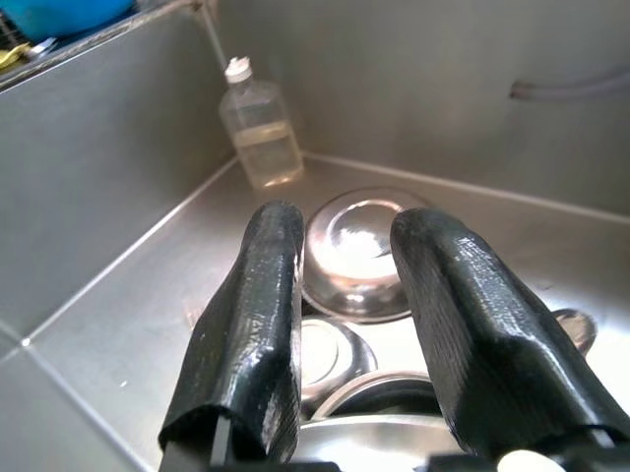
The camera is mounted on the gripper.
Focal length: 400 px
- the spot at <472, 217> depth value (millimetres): 438
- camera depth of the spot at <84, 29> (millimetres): 432
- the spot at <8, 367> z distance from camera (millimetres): 406
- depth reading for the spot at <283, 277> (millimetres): 66
